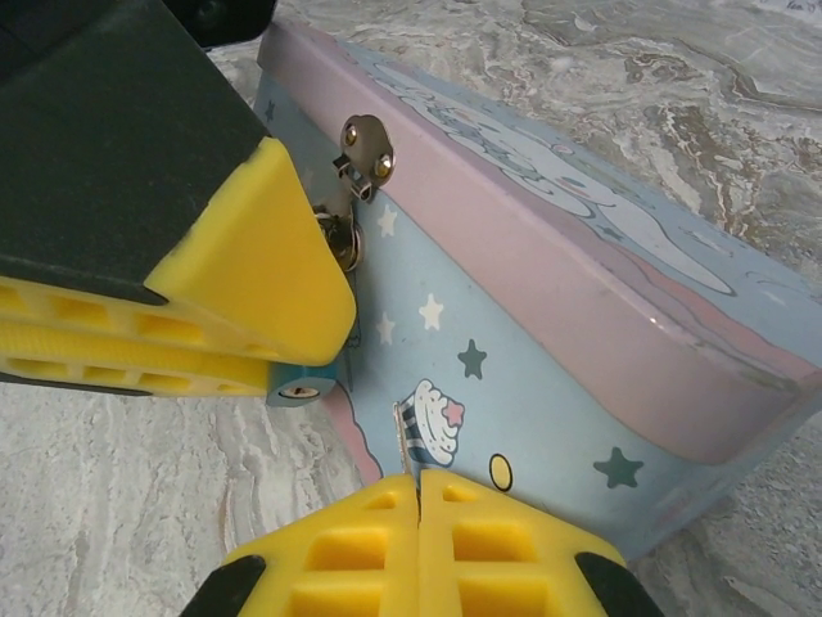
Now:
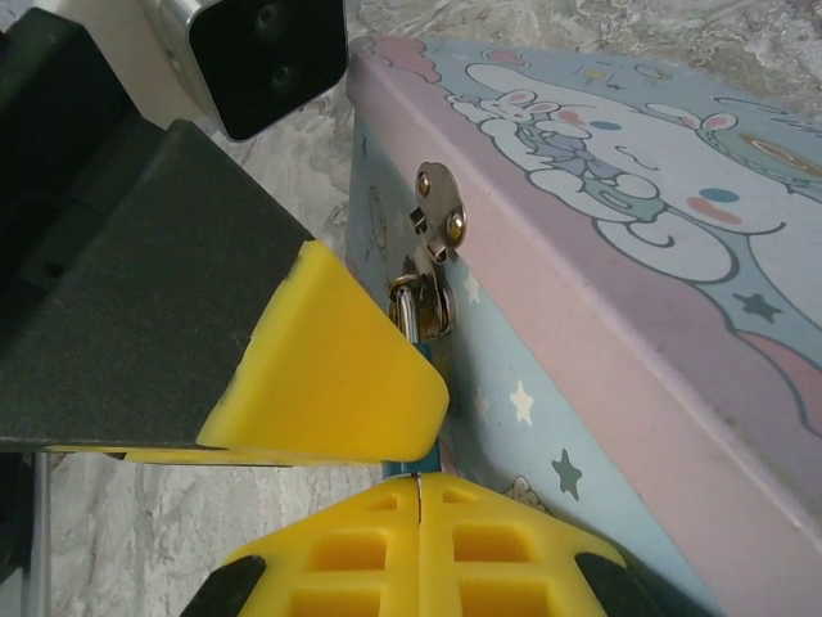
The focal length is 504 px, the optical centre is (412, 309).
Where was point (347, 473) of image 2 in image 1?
[199, 458]
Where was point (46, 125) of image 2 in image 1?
out of view
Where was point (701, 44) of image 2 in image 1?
[582, 127]
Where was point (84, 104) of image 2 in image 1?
out of view
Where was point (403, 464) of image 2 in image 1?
moved
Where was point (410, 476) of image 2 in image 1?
moved
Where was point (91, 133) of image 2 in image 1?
out of view
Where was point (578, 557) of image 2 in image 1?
on the gripper
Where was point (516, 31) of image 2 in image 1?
[430, 72]
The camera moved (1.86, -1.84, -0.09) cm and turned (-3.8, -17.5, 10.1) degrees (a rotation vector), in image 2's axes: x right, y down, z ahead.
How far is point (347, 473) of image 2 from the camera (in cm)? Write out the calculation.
Same point in image 1: (199, 458)
Lens distortion: small
Without the rotation = (199, 458) rotated by (3.8, 17.5, -10.1) degrees = (389, 433)
Parallax in x = 389 - 347 = 42 px
Pixels from centre = 389 - 412 = -23 px
Depth = (focal length * move right - pixels from centre * move ahead) / parallax = (504 * 1.86 - (-23) * (-0.09)) / 42 = (937.44 - 2.07) / 42 = 935.37 / 42 = 22.3 cm
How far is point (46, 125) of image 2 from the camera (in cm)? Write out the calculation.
Same point in image 1: out of view, so can't triangulate
Depth ≈ 8.1 cm
